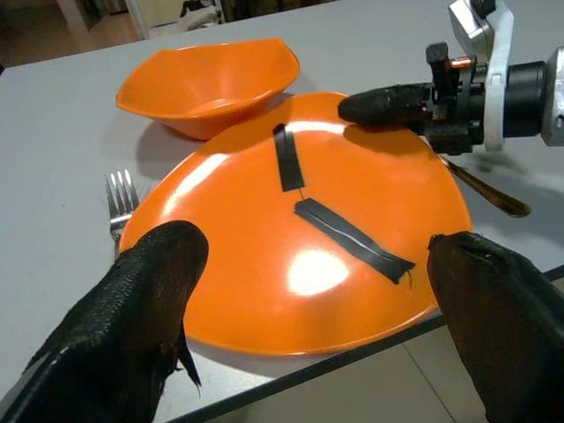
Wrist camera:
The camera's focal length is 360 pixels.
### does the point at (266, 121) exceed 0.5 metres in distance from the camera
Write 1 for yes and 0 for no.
0

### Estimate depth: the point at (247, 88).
Around 0.410 metres.

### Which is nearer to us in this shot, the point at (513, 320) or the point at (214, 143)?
The point at (513, 320).

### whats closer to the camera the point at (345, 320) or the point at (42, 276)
The point at (345, 320).

